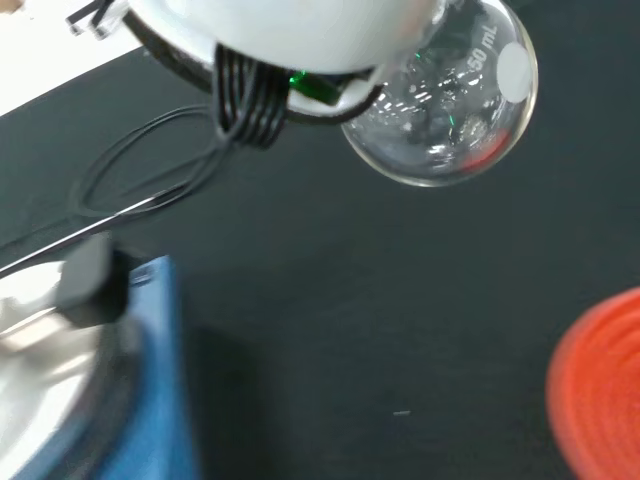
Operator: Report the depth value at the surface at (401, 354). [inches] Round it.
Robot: about 12 in
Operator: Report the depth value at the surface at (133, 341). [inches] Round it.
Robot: about 12 in
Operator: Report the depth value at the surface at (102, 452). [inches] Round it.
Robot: about 10 in
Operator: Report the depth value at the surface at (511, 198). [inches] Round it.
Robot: about 14 in
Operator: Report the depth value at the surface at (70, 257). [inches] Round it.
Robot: about 11 in
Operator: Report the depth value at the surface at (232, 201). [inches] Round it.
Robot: about 18 in
